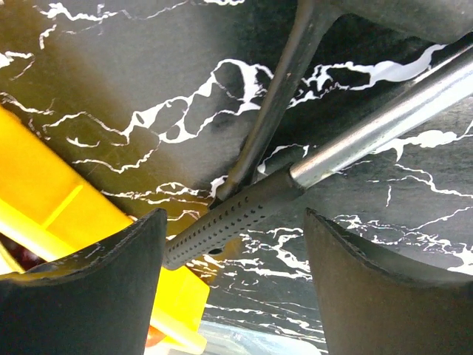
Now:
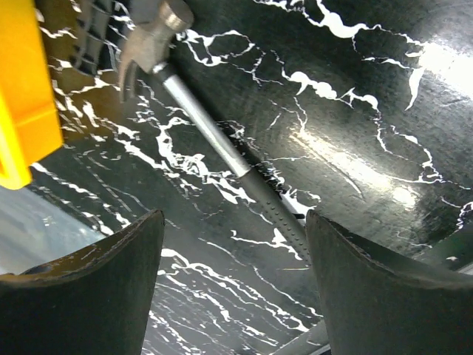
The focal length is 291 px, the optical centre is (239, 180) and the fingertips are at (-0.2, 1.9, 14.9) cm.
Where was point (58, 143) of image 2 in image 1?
[207, 287]
